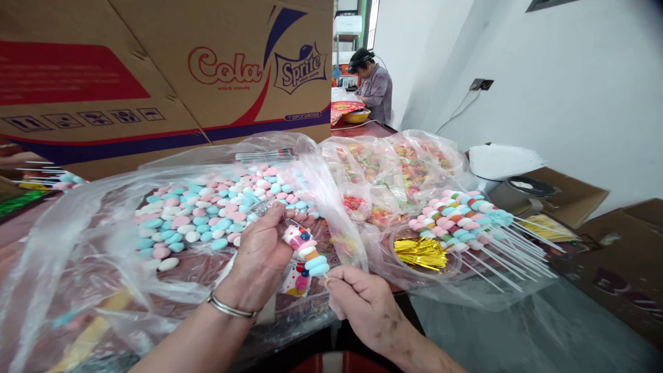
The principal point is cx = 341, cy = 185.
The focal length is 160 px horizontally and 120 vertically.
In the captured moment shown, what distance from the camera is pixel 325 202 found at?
32.7 cm

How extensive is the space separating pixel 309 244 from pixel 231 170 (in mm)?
335

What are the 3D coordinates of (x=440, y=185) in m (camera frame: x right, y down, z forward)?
(0.287, -0.001, 0.473)

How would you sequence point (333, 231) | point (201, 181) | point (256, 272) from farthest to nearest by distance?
1. point (201, 181)
2. point (333, 231)
3. point (256, 272)

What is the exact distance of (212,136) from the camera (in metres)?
0.44

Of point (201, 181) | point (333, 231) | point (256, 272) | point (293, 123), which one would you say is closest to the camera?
point (256, 272)

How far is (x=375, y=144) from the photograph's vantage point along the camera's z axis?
516mm

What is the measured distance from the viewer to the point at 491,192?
40.1cm

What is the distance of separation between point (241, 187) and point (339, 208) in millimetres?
254

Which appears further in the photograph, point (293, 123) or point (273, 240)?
point (293, 123)

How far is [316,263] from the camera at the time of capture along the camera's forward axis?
211 millimetres

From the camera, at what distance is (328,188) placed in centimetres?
33.8

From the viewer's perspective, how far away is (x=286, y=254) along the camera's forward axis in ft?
0.69

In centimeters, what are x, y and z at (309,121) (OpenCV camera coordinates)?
(-11.6, -30.2, 58.0)

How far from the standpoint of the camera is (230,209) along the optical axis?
35.7 cm

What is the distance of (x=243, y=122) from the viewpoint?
452 mm

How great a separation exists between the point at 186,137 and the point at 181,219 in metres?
0.27

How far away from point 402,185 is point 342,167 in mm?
185

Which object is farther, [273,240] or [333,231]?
[333,231]

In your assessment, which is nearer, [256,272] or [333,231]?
[256,272]

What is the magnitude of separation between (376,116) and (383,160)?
58.85 inches

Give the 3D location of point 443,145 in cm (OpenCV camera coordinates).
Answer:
(34.5, -18.0, 55.3)

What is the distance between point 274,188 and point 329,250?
21.8cm
